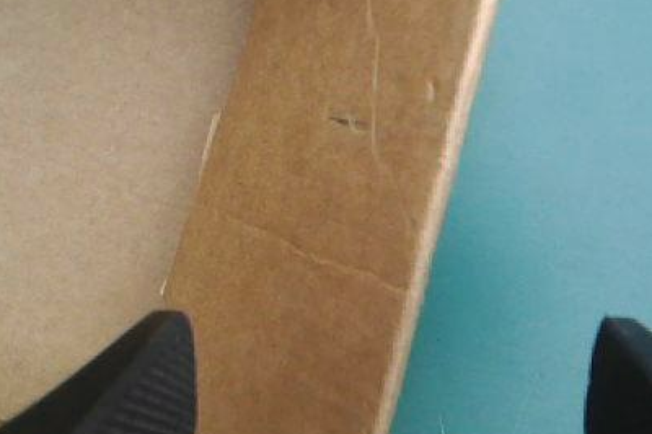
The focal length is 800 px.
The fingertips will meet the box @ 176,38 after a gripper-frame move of 6.8 cm to the left, 1.8 cm up and 15.1 cm forward.
